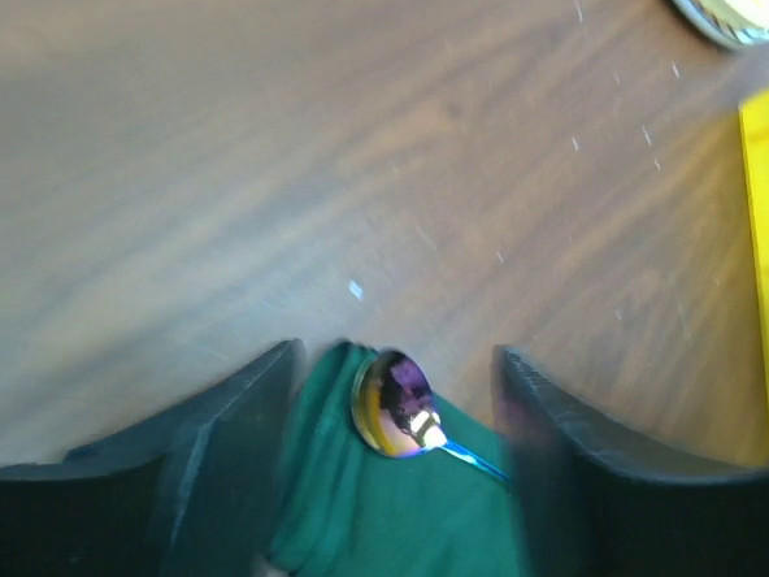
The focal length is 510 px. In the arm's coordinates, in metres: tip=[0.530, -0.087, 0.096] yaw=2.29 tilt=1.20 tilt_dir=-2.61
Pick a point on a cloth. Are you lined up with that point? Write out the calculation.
Cloth: at (365, 515)
Spot straight below the gripper: (320, 379)
Gap right in the picture ≈ 0.023 m
Gap up in the picture ≈ -0.054 m
Picture right, in the arm's axes = (cos(yaw), sin(yaw)) = (cos(2.29), sin(2.29)) = (-0.659, 0.752)
Picture up, in the arm's axes = (-sin(yaw), cos(yaw)) = (-0.752, -0.659)
Move = gap right · picture right + gap up · picture up = 0.023 · (-0.659, 0.752) + (-0.054) · (-0.752, -0.659) = (0.025, 0.053) m
Goal = tip + move = (0.530, -0.087) + (0.025, 0.053) = (0.555, -0.034) m
Length of the move = √(0.025² + 0.053²) = 0.059 m
Lined up (within 0.02 m)? 0.059 ≥ 0.02, so no
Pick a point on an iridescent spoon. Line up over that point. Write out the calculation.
Iridescent spoon: at (396, 420)
Spot straight below the gripper: (320, 379)
Gap right in the picture ≈ 0.029 m
Gap up in the picture ≈ -0.016 m
Picture right, in the arm's axes = (cos(yaw), sin(yaw)) = (cos(2.29), sin(2.29)) = (-0.659, 0.752)
Picture up, in the arm's axes = (-sin(yaw), cos(yaw)) = (-0.752, -0.659)
Move = gap right · picture right + gap up · picture up = 0.029 · (-0.659, 0.752) + (-0.016) · (-0.752, -0.659) = (-0.007, 0.032) m
Goal = tip + move = (0.530, -0.087) + (-0.007, 0.032) = (0.523, -0.055) m
Length of the move = √((-0.007)² + 0.032²) = 0.033 m
Lined up to begin with (within 0.02 m)? 0.033 ≥ 0.02, so no
